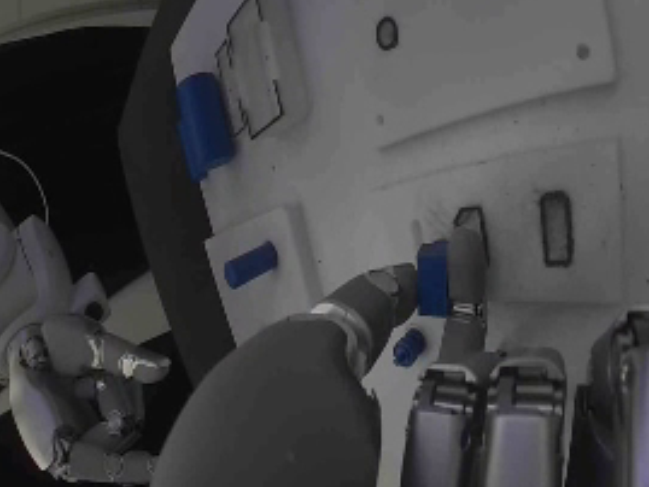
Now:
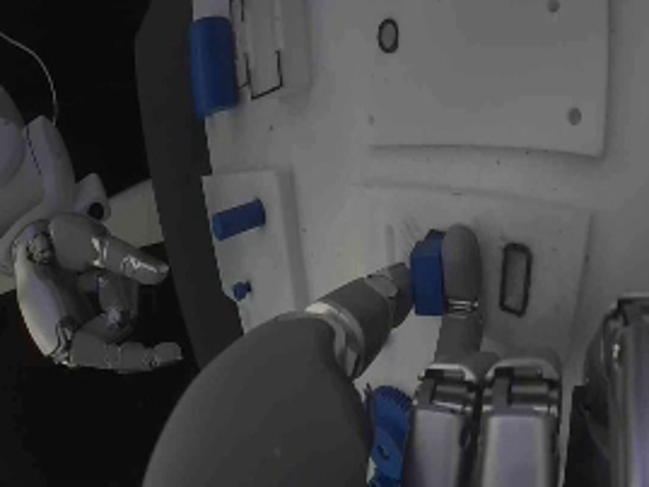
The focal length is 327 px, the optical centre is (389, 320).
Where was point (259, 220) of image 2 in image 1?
[271, 262]
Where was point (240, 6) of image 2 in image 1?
[227, 54]
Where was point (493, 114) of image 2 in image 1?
[505, 74]
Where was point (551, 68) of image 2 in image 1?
[551, 15]
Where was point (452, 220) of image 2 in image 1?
[477, 195]
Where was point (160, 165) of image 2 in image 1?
[157, 248]
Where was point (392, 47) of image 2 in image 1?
[391, 43]
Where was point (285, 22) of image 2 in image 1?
[278, 53]
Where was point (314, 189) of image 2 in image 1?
[327, 214]
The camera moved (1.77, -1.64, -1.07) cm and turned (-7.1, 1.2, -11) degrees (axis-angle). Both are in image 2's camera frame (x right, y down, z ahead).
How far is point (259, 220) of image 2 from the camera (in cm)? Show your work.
In image 1: (271, 262)
Lens distortion: too large to triangulate
Estimated depth ≈ 21.8 cm
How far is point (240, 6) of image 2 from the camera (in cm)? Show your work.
In image 1: (227, 54)
Lens distortion: too large to triangulate
Estimated depth ≈ 16.7 cm
